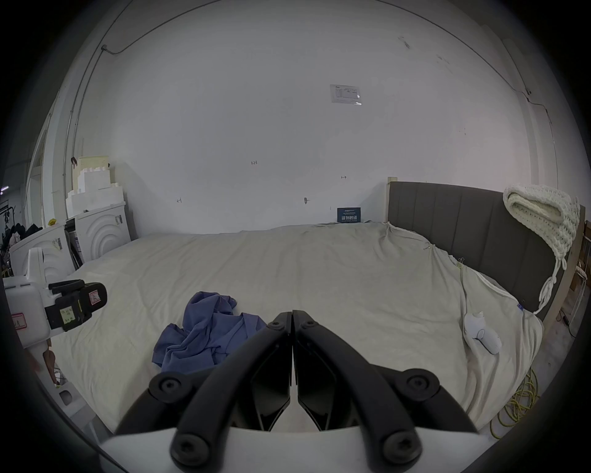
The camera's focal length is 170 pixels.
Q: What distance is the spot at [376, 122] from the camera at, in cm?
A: 102 cm
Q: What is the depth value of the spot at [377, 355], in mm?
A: 259 mm
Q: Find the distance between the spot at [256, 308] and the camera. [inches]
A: 16 in
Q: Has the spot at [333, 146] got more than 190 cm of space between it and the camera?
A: no
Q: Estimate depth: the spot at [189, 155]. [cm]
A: 107 cm
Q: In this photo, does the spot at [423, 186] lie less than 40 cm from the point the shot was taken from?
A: no
